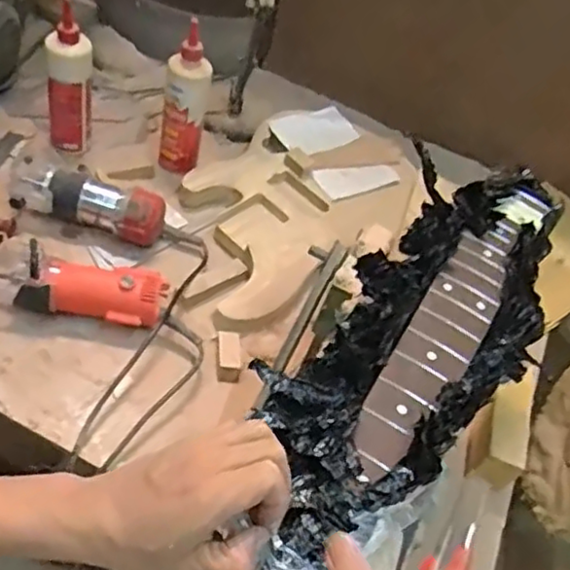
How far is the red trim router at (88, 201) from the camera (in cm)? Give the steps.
Edges: (12, 175), (164, 224)
Real span ≈ 23.4 cm
Span in pixels = √((164 − 12)² + (224 − 175)²) = 160 px
Focal length ≈ 660 px
Distance = focal length × real span / span in pixels = 660 × 23.4 / 160 = 96.5 cm
